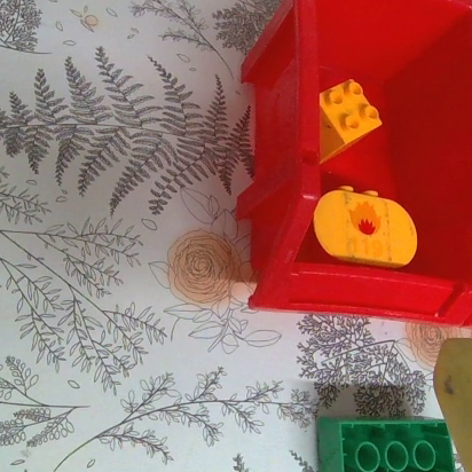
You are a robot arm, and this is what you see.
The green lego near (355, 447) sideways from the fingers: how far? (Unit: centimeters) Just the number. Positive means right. 7.0
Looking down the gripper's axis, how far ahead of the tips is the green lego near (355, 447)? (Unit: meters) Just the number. 0.068
